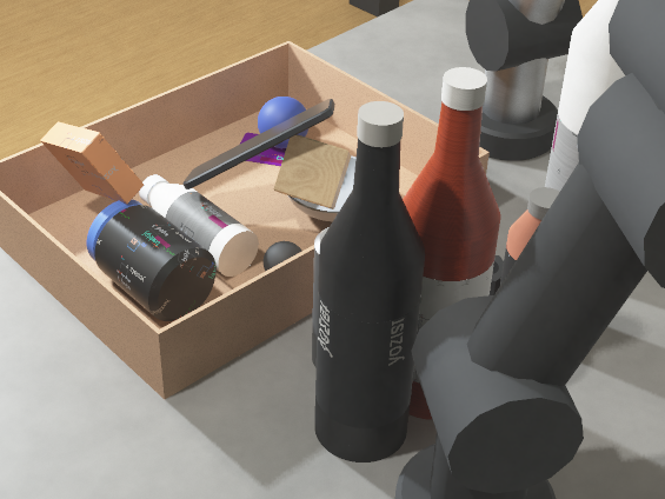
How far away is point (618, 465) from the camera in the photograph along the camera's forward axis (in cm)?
90.4

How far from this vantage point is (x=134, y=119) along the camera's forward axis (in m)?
1.171

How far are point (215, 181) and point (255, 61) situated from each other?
15.9 centimetres

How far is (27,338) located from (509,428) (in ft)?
1.563

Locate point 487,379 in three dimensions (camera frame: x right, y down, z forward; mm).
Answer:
(98, 82, 716)

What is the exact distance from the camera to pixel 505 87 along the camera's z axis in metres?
1.206

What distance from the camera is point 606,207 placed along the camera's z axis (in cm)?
64.9

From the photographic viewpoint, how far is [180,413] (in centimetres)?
93.2

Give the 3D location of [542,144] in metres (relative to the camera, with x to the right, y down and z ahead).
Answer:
(0.227, -0.114, 1.231)

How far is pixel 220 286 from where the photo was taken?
41.53 inches

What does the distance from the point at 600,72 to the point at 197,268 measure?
384 millimetres

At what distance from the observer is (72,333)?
3.291 feet

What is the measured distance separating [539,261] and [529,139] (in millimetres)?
554

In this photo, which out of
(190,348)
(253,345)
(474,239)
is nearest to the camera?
(474,239)

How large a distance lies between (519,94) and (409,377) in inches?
17.88

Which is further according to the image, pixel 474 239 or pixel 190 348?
pixel 190 348

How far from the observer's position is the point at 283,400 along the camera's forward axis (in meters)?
0.947

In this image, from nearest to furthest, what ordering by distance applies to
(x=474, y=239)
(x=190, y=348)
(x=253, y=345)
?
1. (x=474, y=239)
2. (x=190, y=348)
3. (x=253, y=345)

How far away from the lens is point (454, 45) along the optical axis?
1.440m

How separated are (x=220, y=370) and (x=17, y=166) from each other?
1.005 feet

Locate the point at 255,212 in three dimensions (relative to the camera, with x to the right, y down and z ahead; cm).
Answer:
(-7.8, -3.8, 114.7)
